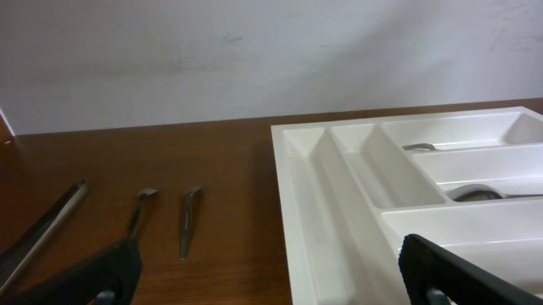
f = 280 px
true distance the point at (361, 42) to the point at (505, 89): 36.5 centimeters.
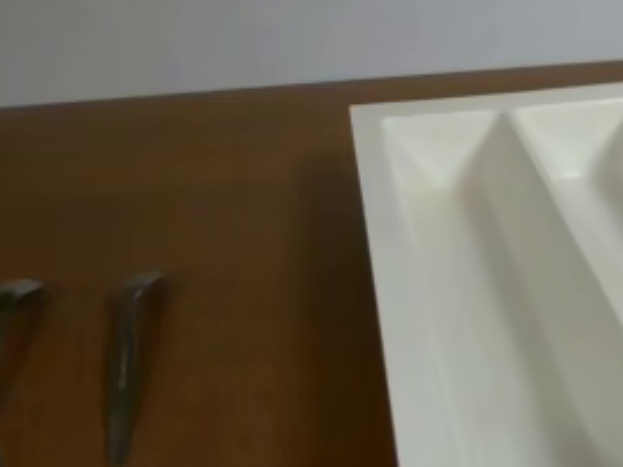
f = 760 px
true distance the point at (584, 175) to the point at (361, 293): 17.1 centimeters.
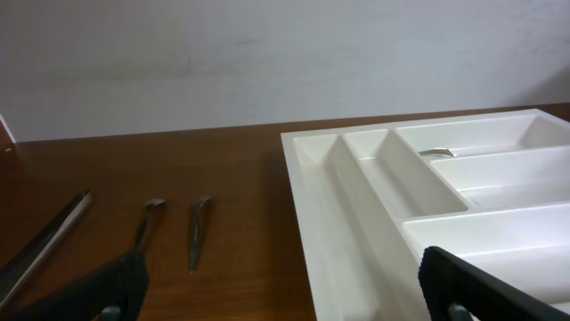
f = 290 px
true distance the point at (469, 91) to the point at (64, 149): 83.8 centimeters.
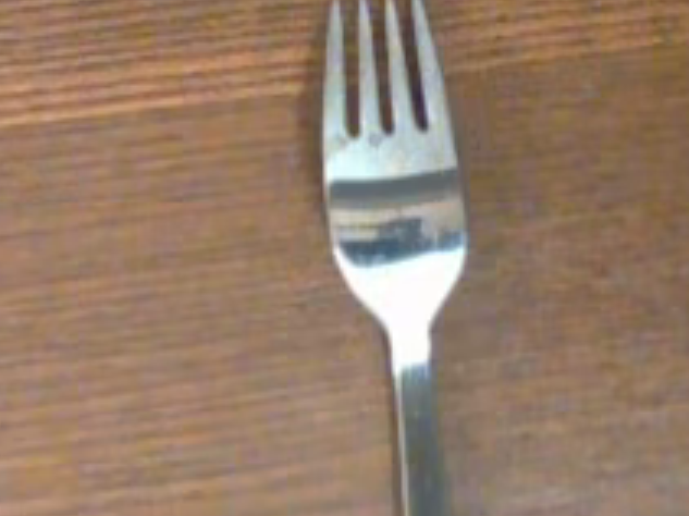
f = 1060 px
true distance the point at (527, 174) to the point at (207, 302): 6.9 centimeters.
